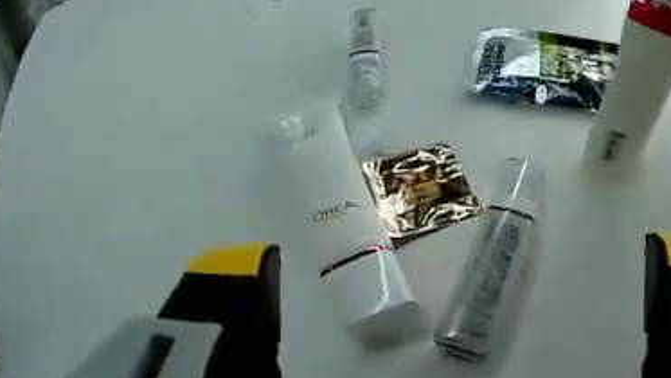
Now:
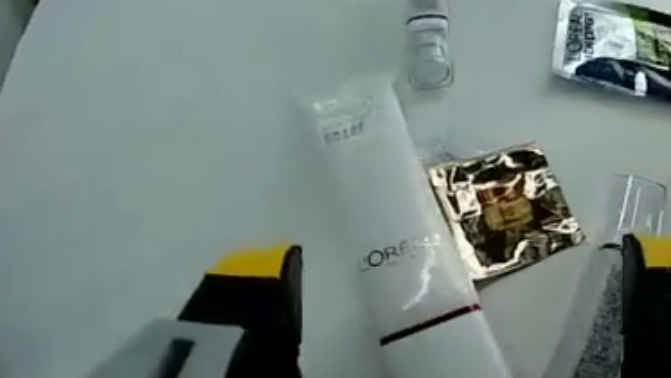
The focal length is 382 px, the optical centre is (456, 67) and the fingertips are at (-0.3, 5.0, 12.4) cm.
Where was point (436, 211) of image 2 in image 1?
[366, 192]
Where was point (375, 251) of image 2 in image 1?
[318, 212]
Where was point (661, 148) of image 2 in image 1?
[554, 141]
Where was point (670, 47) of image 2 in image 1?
[573, 64]
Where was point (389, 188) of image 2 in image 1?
[332, 179]
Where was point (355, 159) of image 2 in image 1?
[307, 158]
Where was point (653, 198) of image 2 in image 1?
[537, 176]
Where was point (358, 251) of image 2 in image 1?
[308, 216]
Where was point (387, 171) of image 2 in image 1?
[331, 168]
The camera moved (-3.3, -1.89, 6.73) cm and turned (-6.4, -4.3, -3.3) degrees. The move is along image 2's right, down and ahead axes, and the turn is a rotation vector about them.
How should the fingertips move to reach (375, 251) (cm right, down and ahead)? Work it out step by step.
In image 1: (318, 212)
Lens distortion: significant, but it mostly cancels in the depth
Corrected for the turn = (318, 212) rotated by (6.4, 4.3, 3.3) degrees = (347, 155)
Parallax in y = 155 - 251 = -96 px
Pixels from centre = 155 - 67 = 88 px
Depth = (focal length * move down - pixels from centre * move ahead) / parallax = (382 * (-1.89) - 88 * 6.73) / (-96) = (-721.98 - 592.24) / (-96) = -1314.22 / (-96) = 13.7 cm
Right of the camera ~ -3.2 cm
Down from the camera ~ 7.3 cm
Offset = (right, down, depth) - fingertips = (-3.2, 7.3, 13.7) - (-0.3, 5.0, 12.4) = (-2.9, 2.3, 1.3) cm
Between the fingers? no
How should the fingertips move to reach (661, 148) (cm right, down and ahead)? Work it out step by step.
In image 1: (554, 141)
Lens distortion: too large to triangulate
Estimated depth ~ 20.6 cm
Right of the camera ~ 12.6 cm
Down from the camera ~ 4.9 cm
Offset = (right, down, depth) - fingertips = (12.6, 4.9, 20.6) - (-0.3, 5.0, 12.4) = (12.9, -0.1, 8.2) cm
Between the fingers? no
